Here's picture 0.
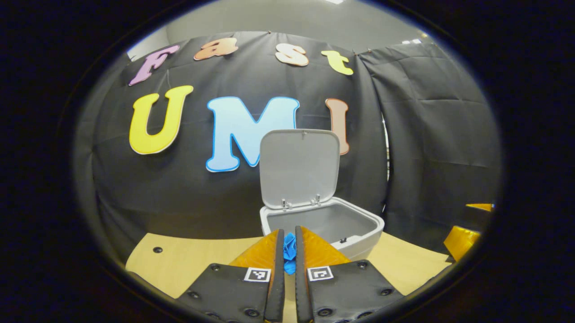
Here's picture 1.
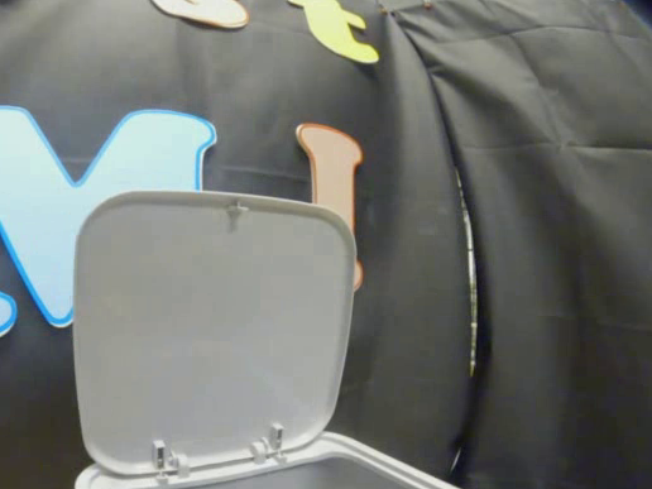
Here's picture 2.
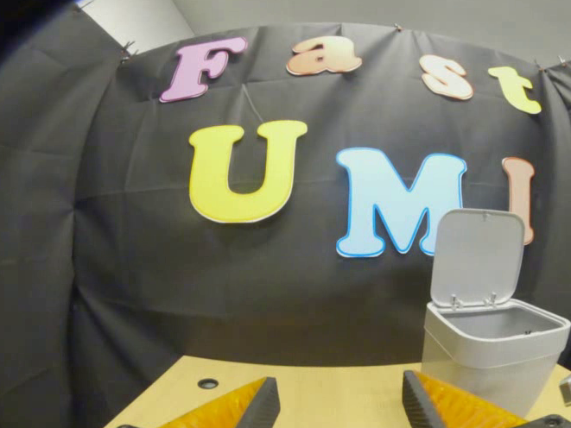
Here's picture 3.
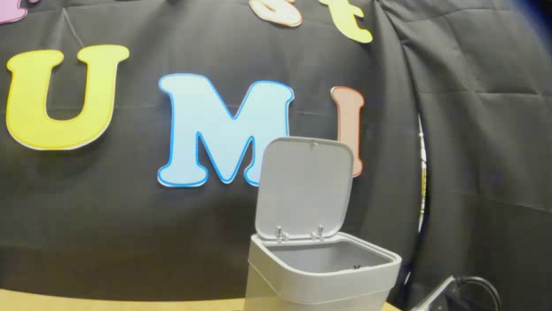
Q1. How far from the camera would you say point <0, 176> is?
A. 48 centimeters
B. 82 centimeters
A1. A

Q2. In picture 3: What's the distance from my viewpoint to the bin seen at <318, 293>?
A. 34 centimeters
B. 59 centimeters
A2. A

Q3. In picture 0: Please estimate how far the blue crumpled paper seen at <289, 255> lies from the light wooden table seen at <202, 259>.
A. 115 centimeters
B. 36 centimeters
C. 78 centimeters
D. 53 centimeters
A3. D

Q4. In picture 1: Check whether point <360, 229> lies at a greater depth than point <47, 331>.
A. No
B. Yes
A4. B

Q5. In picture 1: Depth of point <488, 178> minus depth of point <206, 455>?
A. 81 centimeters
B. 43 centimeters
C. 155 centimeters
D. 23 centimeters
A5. A

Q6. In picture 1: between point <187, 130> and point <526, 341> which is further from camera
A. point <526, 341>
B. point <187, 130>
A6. A

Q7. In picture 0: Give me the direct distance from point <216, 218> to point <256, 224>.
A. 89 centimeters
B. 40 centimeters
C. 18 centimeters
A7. C

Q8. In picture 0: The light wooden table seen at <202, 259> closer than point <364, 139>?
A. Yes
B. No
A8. A

